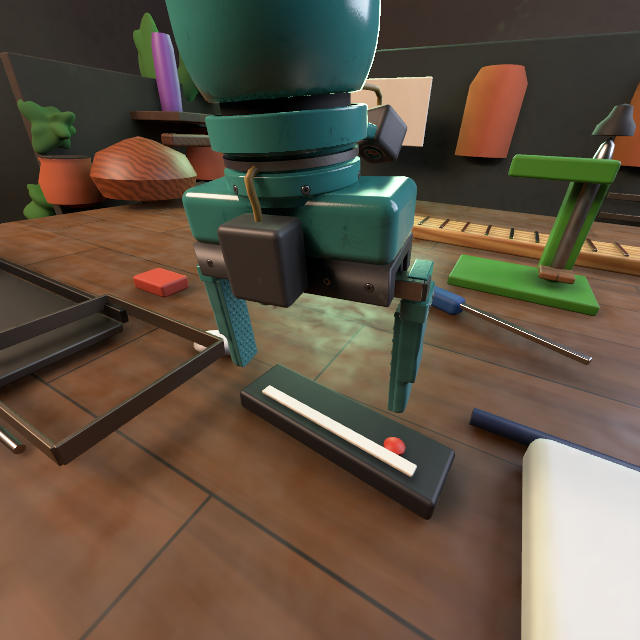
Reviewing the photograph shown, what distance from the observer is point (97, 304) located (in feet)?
1.282

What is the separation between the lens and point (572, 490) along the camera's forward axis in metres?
0.203

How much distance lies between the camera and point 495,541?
208mm

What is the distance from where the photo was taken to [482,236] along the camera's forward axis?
2.501 ft

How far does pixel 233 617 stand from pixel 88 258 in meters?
0.665

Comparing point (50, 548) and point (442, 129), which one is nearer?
point (50, 548)

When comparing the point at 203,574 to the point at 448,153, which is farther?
the point at 448,153

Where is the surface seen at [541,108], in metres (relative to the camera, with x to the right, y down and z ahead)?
(0.942, -0.899, 1.373)

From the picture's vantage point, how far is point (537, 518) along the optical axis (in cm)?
19.2

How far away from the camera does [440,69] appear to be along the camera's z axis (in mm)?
1484

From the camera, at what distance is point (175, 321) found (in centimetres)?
34.8

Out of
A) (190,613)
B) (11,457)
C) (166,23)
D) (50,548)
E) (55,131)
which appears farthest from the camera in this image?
(166,23)

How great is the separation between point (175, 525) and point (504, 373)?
344mm

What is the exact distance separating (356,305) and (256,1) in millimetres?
413

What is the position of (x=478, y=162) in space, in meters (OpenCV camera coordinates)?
(0.765, -0.760, 1.560)

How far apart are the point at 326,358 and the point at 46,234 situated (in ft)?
2.563

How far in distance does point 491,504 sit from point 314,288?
205mm

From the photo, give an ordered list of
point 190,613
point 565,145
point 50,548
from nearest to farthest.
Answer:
point 190,613
point 50,548
point 565,145

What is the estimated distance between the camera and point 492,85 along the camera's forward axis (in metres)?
1.353

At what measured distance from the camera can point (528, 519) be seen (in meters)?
0.199

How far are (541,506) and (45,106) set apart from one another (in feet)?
5.073

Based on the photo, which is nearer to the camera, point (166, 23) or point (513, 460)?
point (513, 460)

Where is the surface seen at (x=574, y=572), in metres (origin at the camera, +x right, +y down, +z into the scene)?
(0.129, 0.128, 0.164)
